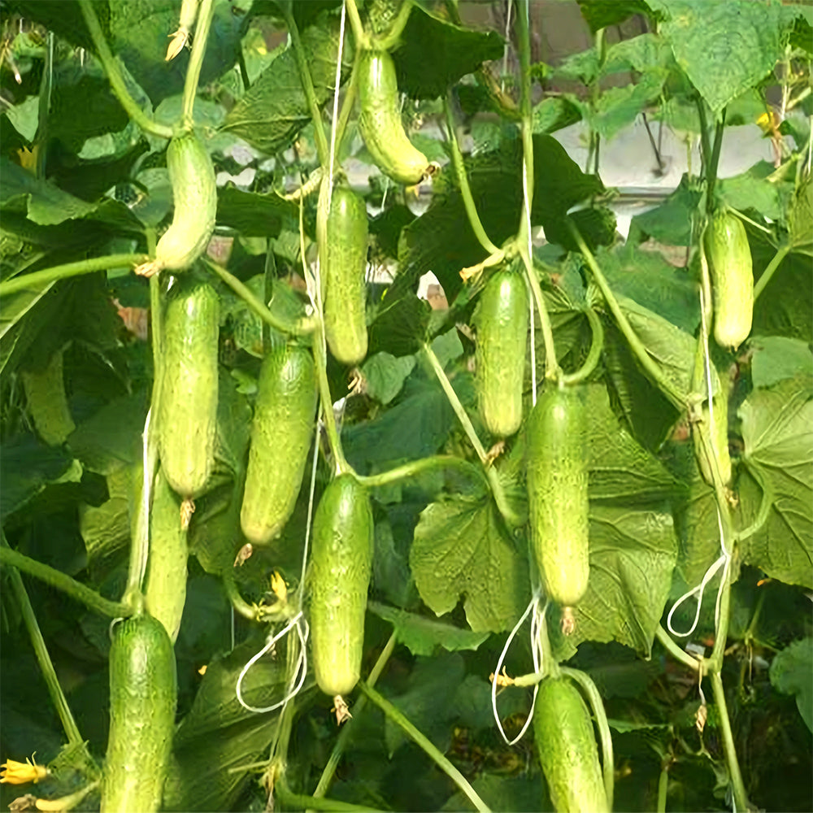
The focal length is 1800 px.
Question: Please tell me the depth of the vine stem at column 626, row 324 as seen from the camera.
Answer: ~48.0 inches

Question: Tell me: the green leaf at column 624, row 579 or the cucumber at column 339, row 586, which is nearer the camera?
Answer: The cucumber

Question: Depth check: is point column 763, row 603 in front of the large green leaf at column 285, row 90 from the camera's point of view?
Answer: No

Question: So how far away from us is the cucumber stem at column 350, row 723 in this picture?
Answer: ~52.1 inches

